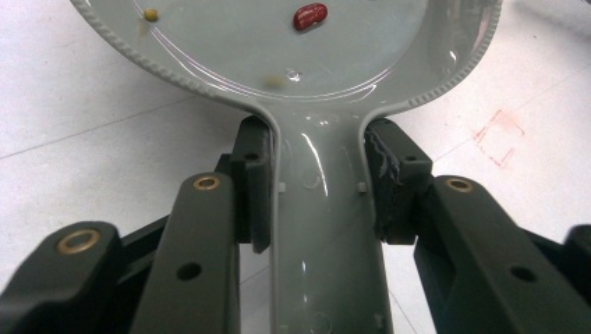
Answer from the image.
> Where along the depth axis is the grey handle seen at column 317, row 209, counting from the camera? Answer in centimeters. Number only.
8.5
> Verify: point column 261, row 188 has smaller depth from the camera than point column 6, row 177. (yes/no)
Yes.
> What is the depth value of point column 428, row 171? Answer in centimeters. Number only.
7.5
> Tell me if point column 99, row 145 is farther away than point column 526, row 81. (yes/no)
No.
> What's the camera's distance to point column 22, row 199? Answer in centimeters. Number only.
11.9
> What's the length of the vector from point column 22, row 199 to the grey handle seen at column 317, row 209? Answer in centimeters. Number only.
11.9
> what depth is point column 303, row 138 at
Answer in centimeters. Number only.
9.5
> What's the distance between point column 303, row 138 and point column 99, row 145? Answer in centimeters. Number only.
9.8
